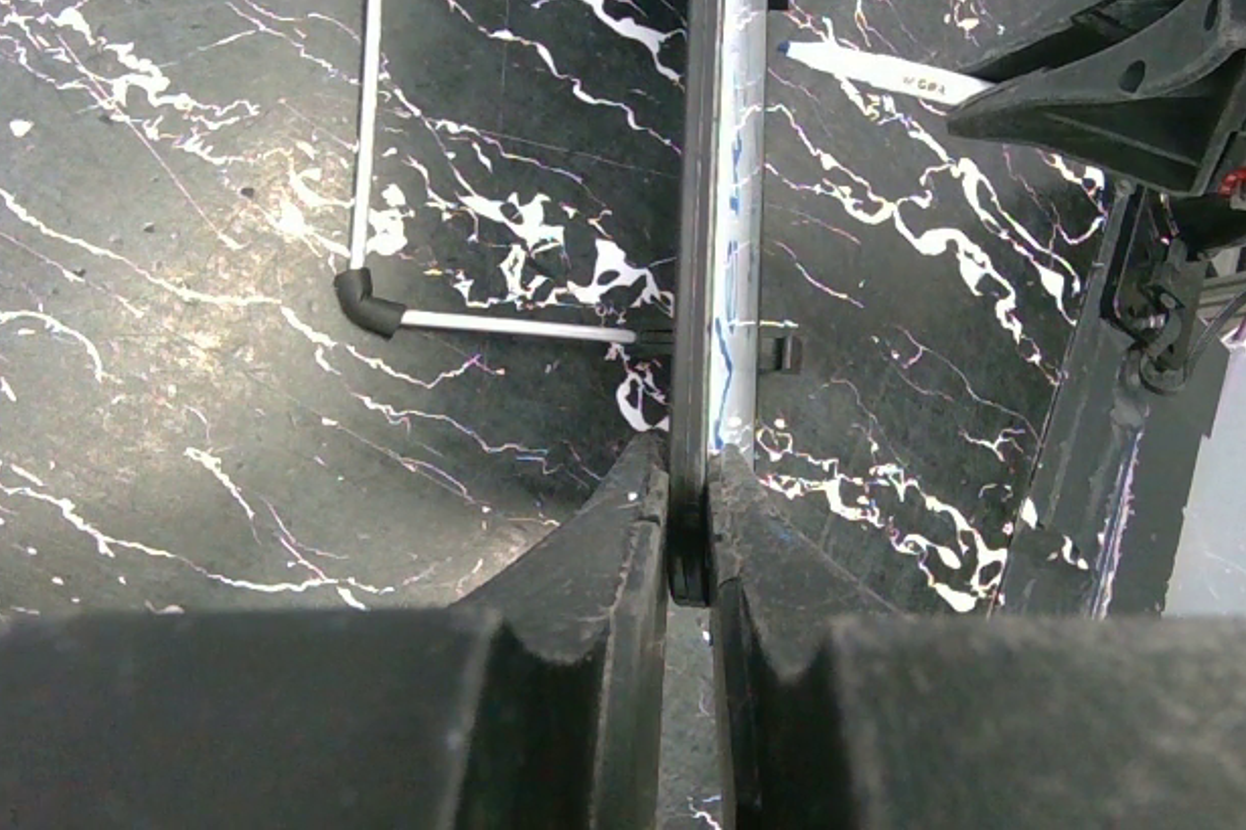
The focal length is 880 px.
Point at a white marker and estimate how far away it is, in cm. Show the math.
Location: (884, 71)
Edge pixels: (780, 46), (975, 94)
Apparent span = sqrt((975 - 780)^2 + (94 - 46)^2) = 201 px
Physical span ≈ 6.5 cm
Distance = focal length * physical span / apparent span = 880 * 6.5 / 201 = 28.5 cm
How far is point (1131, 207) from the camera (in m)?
0.505
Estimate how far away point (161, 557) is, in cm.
24.9
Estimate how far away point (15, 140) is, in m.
0.245
